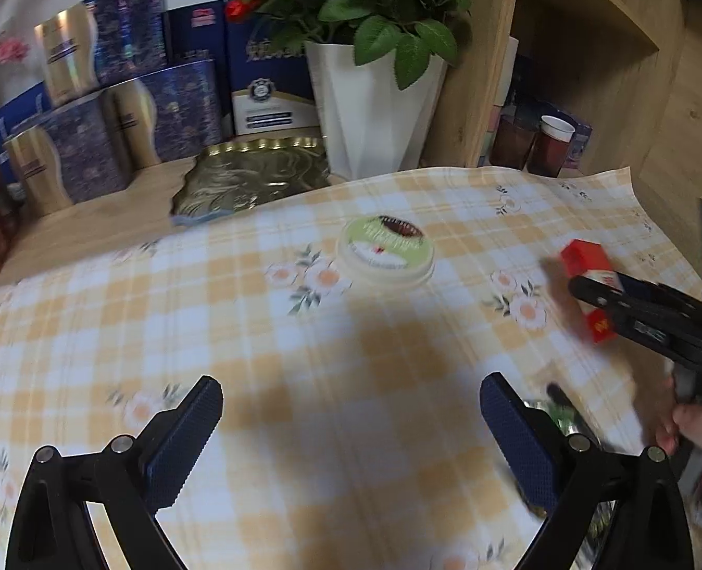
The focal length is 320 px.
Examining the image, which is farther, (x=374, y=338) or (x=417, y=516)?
(x=374, y=338)

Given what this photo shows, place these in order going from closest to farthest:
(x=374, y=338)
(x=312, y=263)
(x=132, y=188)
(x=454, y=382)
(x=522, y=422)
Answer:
1. (x=522, y=422)
2. (x=454, y=382)
3. (x=374, y=338)
4. (x=312, y=263)
5. (x=132, y=188)

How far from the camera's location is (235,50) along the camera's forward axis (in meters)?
0.384

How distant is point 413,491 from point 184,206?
38.1 centimetres

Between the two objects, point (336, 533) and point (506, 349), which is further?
point (506, 349)

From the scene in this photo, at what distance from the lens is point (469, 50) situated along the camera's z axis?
0.284m

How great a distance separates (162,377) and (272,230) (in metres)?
0.166

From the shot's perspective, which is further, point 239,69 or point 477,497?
point 239,69

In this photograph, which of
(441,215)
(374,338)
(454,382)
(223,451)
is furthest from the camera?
(441,215)

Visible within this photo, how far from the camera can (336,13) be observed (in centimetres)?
19.6

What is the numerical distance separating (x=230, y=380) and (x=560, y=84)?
84.3cm

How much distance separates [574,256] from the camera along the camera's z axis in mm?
222

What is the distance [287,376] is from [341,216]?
0.174 m

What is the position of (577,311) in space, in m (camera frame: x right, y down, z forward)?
(0.219, 0.026, 0.253)

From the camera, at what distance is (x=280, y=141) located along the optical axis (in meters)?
0.475

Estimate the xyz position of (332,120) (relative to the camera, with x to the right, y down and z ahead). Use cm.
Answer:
(-2.2, -19.4, 34.3)

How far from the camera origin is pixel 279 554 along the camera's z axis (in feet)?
0.410

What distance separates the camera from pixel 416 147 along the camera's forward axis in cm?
37.7

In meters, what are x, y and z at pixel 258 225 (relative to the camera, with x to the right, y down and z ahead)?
(-0.089, -0.058, 0.297)

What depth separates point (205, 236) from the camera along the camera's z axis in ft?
0.927

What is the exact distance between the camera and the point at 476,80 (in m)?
0.297

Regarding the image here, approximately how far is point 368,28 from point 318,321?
23.7cm

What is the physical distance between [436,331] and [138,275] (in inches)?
10.27
